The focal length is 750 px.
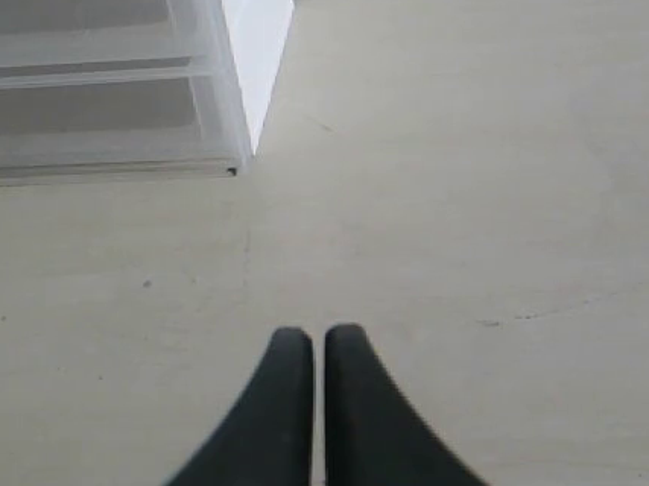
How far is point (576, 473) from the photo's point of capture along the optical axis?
29.5cm

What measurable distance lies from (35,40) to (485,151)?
10.86 inches

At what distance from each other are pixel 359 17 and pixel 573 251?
32.1cm

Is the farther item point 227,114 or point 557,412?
point 227,114

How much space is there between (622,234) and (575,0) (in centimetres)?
28.7

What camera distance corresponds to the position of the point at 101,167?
1.592 ft

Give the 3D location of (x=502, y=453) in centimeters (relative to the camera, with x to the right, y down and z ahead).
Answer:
(7.0, 8.2, 30.5)

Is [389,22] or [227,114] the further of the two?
[389,22]

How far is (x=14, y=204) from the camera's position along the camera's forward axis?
1.535 ft

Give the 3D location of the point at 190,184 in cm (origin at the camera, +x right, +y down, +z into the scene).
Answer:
(-8.3, -3.6, 46.4)

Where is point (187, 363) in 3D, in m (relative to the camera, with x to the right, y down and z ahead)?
(-0.064, 0.056, 0.357)

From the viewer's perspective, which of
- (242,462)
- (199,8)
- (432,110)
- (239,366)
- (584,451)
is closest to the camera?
(242,462)

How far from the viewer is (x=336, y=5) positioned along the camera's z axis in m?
0.643

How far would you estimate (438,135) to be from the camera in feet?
1.553

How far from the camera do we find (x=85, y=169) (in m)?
0.486

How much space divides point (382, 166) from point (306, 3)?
0.264 m

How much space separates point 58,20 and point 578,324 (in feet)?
1.067

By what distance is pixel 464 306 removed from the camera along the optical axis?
364 mm

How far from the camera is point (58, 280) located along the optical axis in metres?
0.411

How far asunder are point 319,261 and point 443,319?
0.075m

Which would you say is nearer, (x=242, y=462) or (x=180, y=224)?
(x=242, y=462)

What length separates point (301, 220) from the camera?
0.425 meters

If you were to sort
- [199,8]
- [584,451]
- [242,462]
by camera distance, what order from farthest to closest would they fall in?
[199,8] → [584,451] → [242,462]
